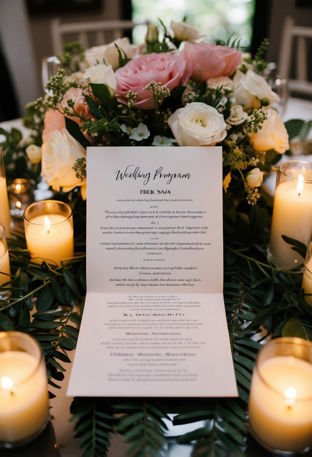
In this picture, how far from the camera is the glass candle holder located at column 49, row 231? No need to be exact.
I'd estimate 74 cm.
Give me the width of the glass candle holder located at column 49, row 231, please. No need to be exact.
Probably around 6 cm.
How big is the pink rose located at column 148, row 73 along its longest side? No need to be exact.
9 cm.
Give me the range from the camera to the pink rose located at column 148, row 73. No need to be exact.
Maybe 72 cm.
